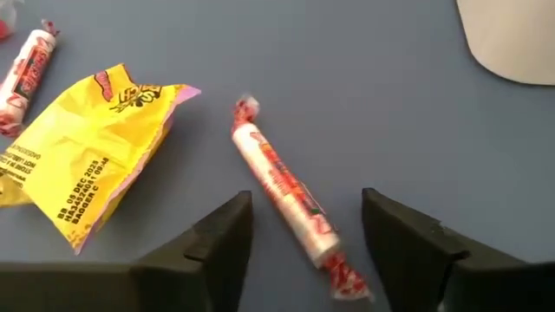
Operator: Looking at the gripper, is the yellow candy packet at (74, 160) off to its left or its right?
1) right
2) left
Robot: 2)
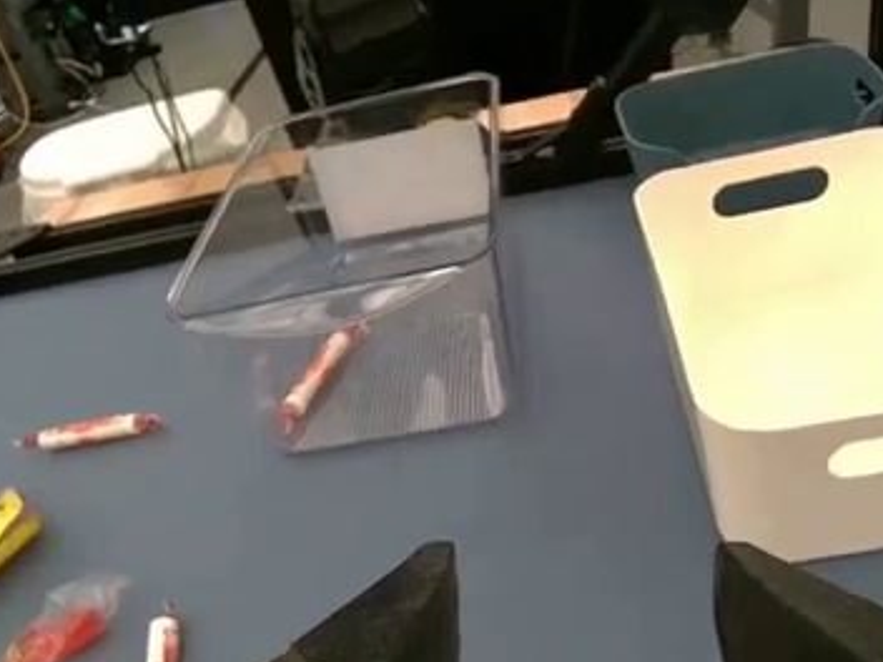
Operator: Looking at the gripper, is the white plastic bin at (876, 319) off to its left or its right?
1) left
2) right
Robot: 2)
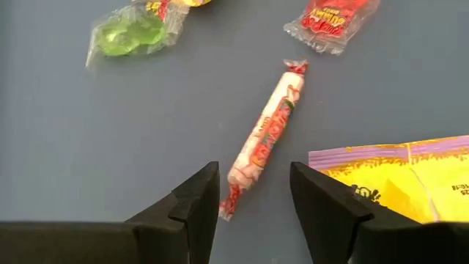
Operator: Looking at the gripper, is the yellow packet at (409, 175) off to its left or its right?
1) left
2) right
Robot: 2)
